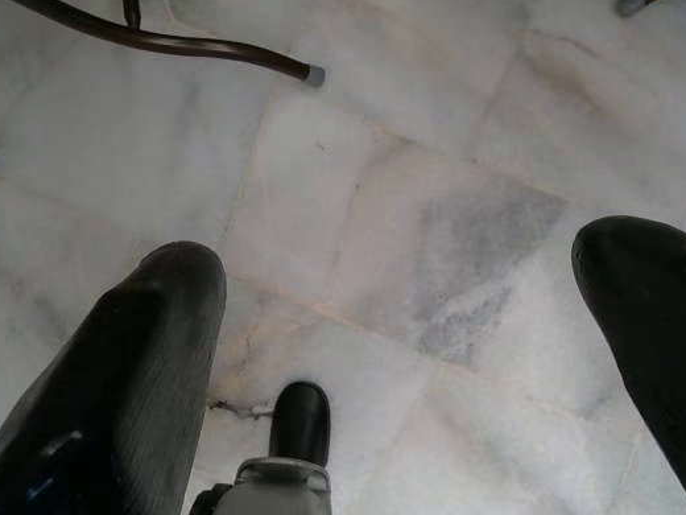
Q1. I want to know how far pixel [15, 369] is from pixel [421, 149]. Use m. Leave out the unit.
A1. 0.595

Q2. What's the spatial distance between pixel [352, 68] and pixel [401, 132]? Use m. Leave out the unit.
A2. 0.113

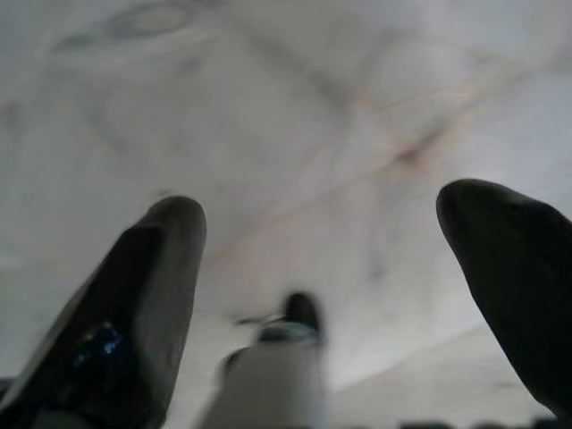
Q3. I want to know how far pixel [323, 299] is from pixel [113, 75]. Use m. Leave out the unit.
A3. 0.653

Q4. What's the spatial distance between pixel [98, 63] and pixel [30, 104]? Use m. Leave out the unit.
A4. 0.180

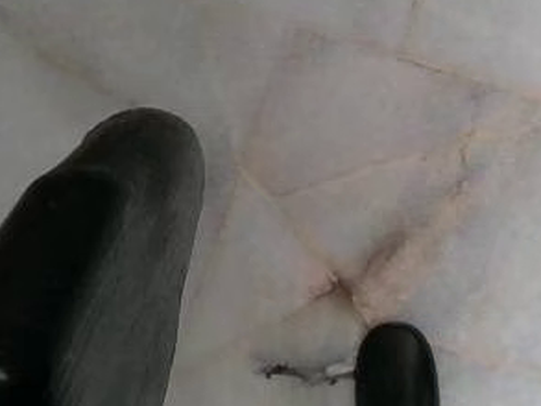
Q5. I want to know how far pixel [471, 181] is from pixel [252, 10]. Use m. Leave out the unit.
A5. 0.263

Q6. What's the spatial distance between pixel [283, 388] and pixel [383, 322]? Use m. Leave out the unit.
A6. 0.105

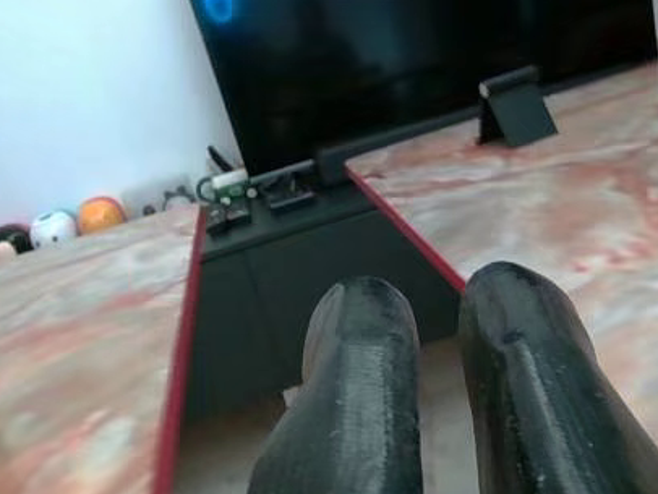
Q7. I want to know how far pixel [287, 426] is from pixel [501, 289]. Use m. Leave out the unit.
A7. 0.035

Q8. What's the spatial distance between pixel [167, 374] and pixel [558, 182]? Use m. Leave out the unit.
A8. 0.379

